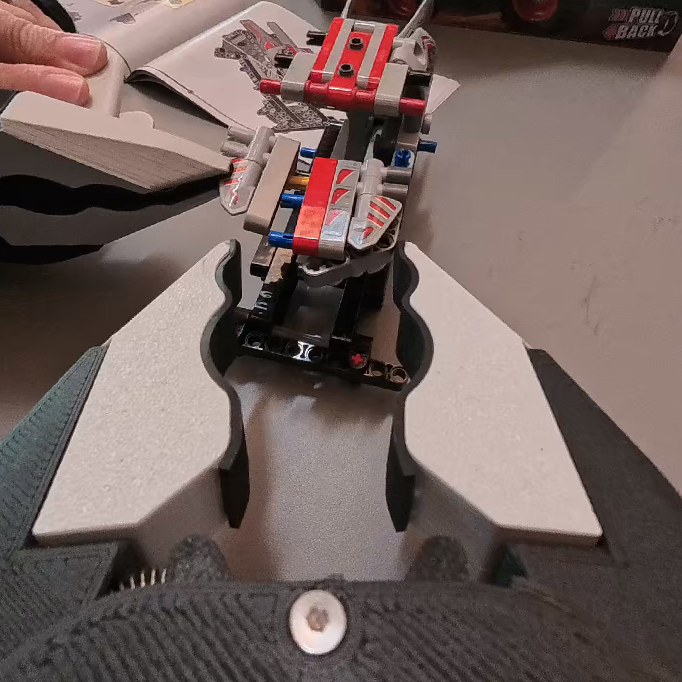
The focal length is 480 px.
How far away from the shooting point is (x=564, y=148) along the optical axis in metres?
0.275

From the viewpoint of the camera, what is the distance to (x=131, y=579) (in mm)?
66

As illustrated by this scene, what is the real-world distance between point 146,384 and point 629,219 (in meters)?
0.251

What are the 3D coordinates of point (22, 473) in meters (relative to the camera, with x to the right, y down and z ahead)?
(-0.046, 0.018, 0.069)

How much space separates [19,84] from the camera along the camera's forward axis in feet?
0.452

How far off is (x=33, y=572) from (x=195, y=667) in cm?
2.5

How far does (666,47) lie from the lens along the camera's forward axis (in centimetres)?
32.9

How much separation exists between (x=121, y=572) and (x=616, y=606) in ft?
0.193

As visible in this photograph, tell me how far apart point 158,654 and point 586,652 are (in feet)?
0.139

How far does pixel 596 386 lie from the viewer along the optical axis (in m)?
0.196

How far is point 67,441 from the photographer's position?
7.3 cm

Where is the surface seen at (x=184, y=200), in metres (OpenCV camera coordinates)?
(-0.053, -0.048, 0.152)

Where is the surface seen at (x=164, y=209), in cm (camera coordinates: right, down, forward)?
(-6.0, -4.5, 15.5)

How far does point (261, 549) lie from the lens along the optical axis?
164 mm

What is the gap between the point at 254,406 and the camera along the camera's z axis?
0.189m

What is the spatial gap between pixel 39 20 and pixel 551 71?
309 mm

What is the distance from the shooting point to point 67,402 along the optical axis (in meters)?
0.079
